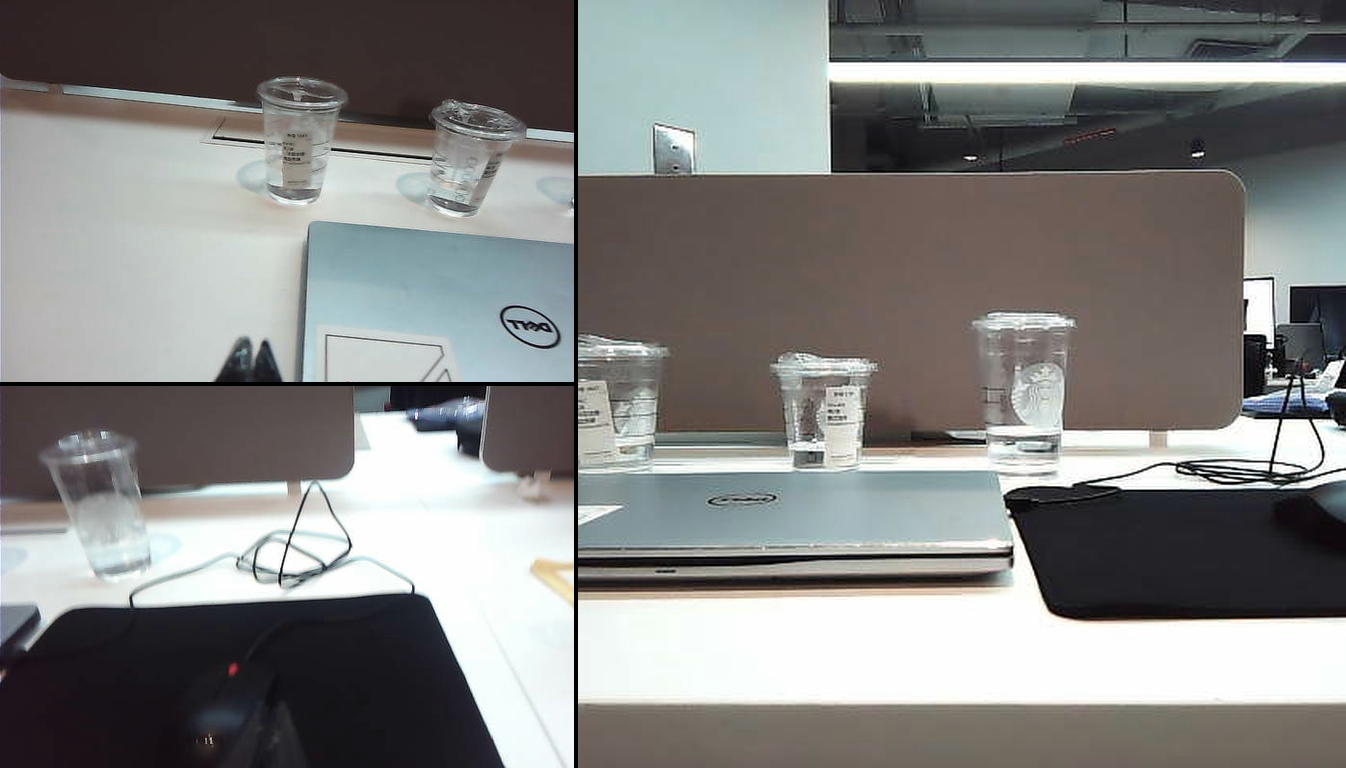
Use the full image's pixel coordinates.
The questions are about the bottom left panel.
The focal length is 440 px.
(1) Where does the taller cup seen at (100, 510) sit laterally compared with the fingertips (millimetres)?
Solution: left by 218 mm
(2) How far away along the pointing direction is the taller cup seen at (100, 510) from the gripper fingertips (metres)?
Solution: approximately 0.341 m
